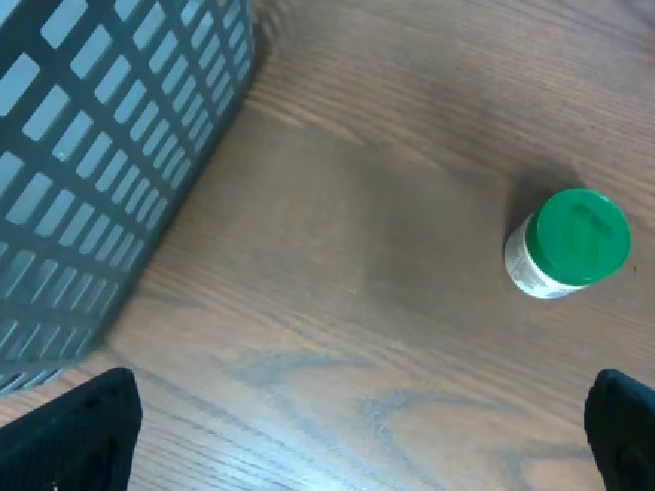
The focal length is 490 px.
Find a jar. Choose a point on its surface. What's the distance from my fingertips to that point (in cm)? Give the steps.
Where the fingertips would meet: pixel (355, 397), depth ≈ 9.5 cm
Jar: pixel (569, 243), depth ≈ 33.1 cm
Forward = object depth − fingertip depth = 33.1 − 9.5 = 23.6 cm
Right of the fingertips ≈ 14.5 cm
Down from the fingertips ≈ -2.2 cm
Total distance = √(forward² + right² + down²) = √(23.6² + 14.5² + (-2.2)²) = 27.8 cm
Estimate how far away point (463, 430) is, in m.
0.373
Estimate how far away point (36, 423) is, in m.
0.072
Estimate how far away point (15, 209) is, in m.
0.219
